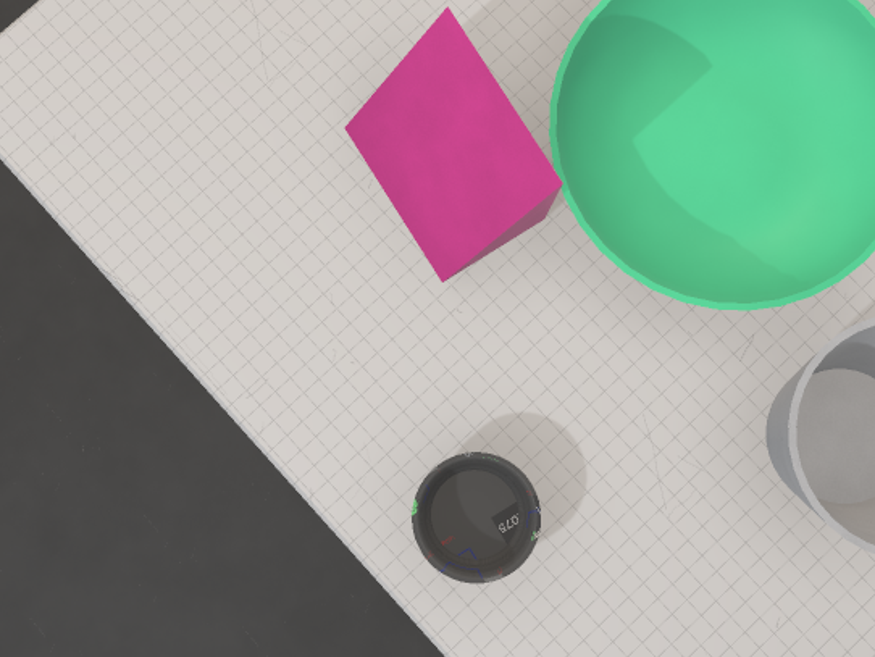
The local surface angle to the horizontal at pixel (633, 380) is 0°.
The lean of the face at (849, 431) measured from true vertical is 90°.
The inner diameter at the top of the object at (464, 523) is 5 cm.
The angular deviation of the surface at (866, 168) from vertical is 44°.
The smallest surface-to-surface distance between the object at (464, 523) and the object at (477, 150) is 8 cm.
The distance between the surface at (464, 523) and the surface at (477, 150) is 16 cm.
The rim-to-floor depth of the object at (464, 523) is 2 cm.
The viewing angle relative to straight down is 5°.
